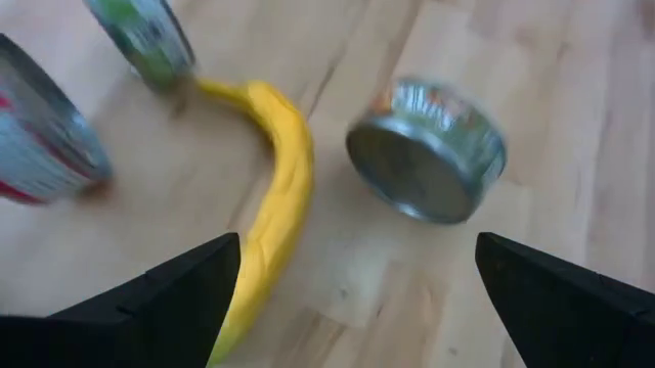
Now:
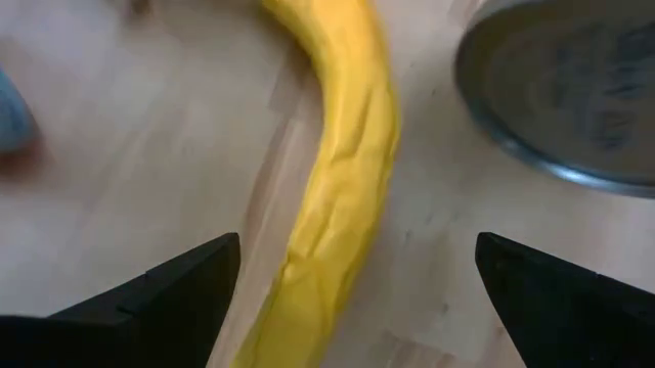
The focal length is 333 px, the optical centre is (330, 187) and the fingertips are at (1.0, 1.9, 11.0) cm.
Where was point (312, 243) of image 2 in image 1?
[260, 234]
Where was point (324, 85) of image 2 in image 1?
[276, 156]
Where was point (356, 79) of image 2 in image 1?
[290, 153]
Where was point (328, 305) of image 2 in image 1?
[265, 264]
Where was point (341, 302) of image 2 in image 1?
[273, 265]
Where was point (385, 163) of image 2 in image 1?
[303, 197]
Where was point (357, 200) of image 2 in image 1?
[286, 213]
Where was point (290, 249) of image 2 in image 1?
[248, 237]
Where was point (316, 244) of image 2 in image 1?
[262, 235]
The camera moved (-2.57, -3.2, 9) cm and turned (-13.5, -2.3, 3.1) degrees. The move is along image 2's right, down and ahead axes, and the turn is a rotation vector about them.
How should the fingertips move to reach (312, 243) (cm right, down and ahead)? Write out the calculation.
Match in image 1: (260, 234)
Lens distortion: small
Corrected for the turn = (260, 234) rotated by (13.5, 2.3, -3.1) degrees = (275, 158)
Disparity in y = 158 - 243 = -85 px
Pixels from centre = 158 - 187 = -29 px
Depth = (focal length * move down - pixels from centre * move ahead) / disparity = (333 * (-3.2) - (-29) * 9) / (-85) = (-1065.6 - (-261)) / (-85) = -804.6 / (-85) = 9.5 cm
Right of the camera = (x - centre x) * depth / focal length = (312 - 330) * 9.5 / 333 = -0.5 cm
Down from the camera = (y - centre y) * depth / focal length = (243 - 187) * 9.5 / 333 = 1.6 cm
Offset = (right, down, depth) - fingertips = (-0.5, 1.6, 9.5) - (1.0, 1.9, 11.0) = (-1.5, -0.3, -1.5) cm
If I closed now, would that point be between the fingertips? yes
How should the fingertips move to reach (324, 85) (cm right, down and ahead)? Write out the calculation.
Match in image 1: (276, 156)
Lens distortion: small
Corrected for the turn = (276, 156) rotated by (13.5, 2.3, -3.1) degrees = (283, 77)
Disparity in x = 283 - 324 = -41 px
Pixels from centre = 283 - 330 = -47 px
Depth = (focal length * move right - pixels from centre * move ahead) / disparity = (333 * (-2.57) - (-47) * 9) / (-41) = (-855.81 - (-423)) / (-41) = -432.81 / (-41) = 10.6 cm
Right of the camera = (x - centre x) * depth / focal length = (324 - 330) * 10.6 / 333 = -0.2 cm
Down from the camera = (y - centre y) * depth / focal length = (85 - 187) * 10.6 / 333 = -3.2 cm
Offset = (right, down, depth) - fingertips = (-0.2, -3.2, 10.6) - (1.0, 1.9, 11.0) = (-1.2, -5.1, -0.4) cm
If I closed now, would that point be between the fingertips? no
